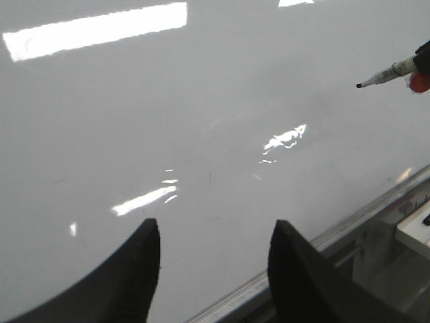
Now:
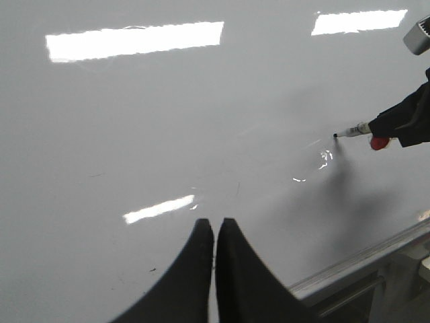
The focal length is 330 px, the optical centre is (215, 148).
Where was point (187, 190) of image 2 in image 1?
[157, 183]
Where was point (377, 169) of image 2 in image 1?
[347, 142]
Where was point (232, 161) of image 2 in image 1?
[201, 149]
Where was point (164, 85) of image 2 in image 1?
[123, 77]
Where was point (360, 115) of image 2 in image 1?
[328, 89]
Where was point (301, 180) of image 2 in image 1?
[272, 161]
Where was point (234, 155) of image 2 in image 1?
[203, 142]
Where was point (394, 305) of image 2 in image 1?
[374, 269]
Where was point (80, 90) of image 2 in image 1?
[32, 90]
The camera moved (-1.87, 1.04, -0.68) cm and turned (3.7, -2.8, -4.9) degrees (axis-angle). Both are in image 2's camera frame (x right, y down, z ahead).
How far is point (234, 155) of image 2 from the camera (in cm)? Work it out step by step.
Same point in image 1: (203, 142)
Lens distortion: small
Corrected for the turn = (203, 142) rotated by (-3.7, 2.8, 4.9) degrees = (219, 163)
Shift in x = 219 − 234 = -15 px
Pixels from centre = 219 − 215 = 4 px
Depth = (focal length × move right − pixels from centre × move ahead) / shift = (330 × (-1.87) − 4 × (-0.68)) / (-15) = (-617.1 − (-2.72)) / (-15) = -614.38 / (-15) = 41.0 cm
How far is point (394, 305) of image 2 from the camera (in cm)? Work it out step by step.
Same point in image 1: (374, 269)
Lens distortion: small
Corrected for the turn = (374, 269) rotated by (-3.7, 2.8, 4.9) degrees = (387, 312)
Shift in x = 387 − 394 = -7 px, too small to triangulate
Estimated depth ≈ 61.6 cm
